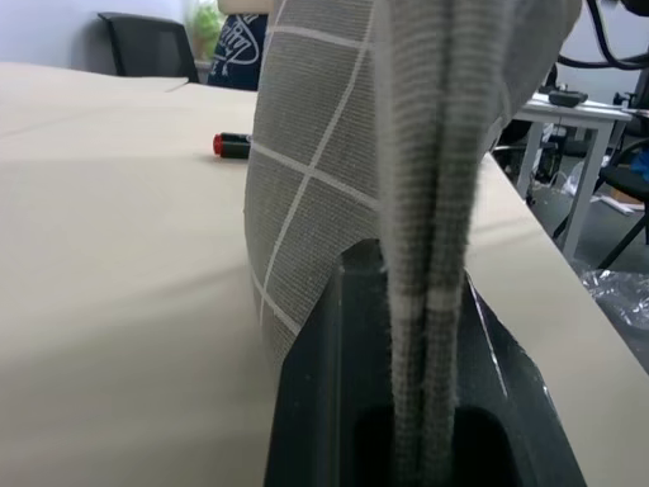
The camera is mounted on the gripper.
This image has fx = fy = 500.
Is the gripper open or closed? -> The gripper looks closed on a piece of grey fabric.
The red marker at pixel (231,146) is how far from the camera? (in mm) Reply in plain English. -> Roughly 404mm.
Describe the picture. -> A dark gripper holds grey checked fabric with pale lines over a light tabletop, with a marker, chairs and another table beyond.
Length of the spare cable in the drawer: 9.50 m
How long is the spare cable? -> The spare cable is 9.50 m long.
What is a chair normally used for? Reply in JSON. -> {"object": "chair", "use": "sitting on"}
